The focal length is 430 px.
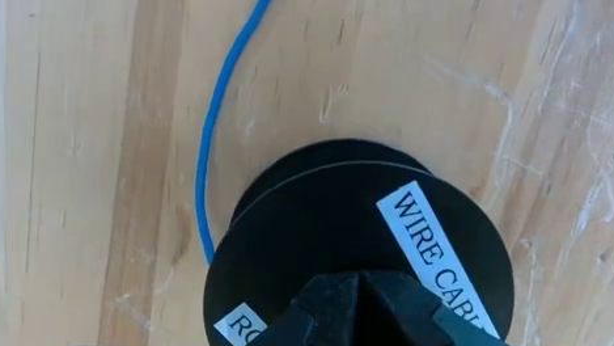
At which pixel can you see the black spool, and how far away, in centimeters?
(356, 266), 9.1 centimeters

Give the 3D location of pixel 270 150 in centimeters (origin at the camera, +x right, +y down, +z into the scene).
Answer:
(-1.0, -0.6, 11.5)

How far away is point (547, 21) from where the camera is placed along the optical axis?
0.367ft

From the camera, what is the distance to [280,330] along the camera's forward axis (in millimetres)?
63

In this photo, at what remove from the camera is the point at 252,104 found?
11.3 cm

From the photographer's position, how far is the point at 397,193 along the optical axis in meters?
0.093

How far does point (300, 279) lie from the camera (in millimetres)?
94

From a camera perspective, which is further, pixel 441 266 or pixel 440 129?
pixel 440 129

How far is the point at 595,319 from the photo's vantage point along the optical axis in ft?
0.418

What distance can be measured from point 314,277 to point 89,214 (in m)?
0.070

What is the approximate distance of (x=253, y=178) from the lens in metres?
0.116

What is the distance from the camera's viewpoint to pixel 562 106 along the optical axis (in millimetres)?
116

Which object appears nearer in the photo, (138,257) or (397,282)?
(397,282)

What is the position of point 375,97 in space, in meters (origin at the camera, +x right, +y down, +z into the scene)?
(0.018, -0.020, 0.114)

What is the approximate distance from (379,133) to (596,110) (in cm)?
5.9

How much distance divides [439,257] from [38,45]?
0.112 metres
